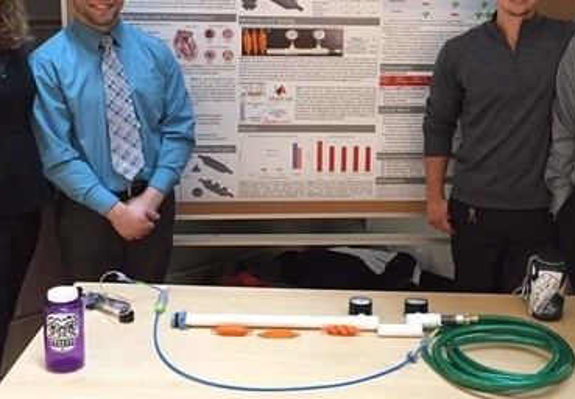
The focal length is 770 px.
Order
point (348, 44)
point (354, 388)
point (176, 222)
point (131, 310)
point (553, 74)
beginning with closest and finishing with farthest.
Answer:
point (354, 388), point (131, 310), point (553, 74), point (348, 44), point (176, 222)

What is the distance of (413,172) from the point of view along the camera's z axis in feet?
9.22

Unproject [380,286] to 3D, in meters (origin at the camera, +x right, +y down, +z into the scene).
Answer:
(0.40, 0.37, 3.29)

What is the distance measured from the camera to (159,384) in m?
1.54

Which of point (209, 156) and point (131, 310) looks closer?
point (131, 310)

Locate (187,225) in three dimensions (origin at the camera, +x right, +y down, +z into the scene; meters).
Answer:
(-0.44, 0.11, 3.37)

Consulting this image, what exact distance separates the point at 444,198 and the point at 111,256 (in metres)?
1.14

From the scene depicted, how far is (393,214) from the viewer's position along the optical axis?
2.85 m

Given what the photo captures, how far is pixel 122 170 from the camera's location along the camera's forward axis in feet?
7.64

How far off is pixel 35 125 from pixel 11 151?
11 centimetres

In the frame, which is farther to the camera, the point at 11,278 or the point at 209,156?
the point at 209,156

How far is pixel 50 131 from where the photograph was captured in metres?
2.23

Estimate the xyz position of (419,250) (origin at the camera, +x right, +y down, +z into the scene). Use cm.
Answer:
(64, 24, 375)

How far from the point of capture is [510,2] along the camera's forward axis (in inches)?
90.2

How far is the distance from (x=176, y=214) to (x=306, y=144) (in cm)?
54

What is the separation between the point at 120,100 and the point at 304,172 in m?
0.77

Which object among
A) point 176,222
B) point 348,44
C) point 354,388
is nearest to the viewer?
point 354,388

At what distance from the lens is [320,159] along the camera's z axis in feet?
9.14

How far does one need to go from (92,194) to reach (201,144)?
0.59 meters

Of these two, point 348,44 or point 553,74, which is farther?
point 348,44

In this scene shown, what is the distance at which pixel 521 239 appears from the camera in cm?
239

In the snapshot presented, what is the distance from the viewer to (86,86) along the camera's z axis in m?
2.26

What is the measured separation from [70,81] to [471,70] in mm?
1206
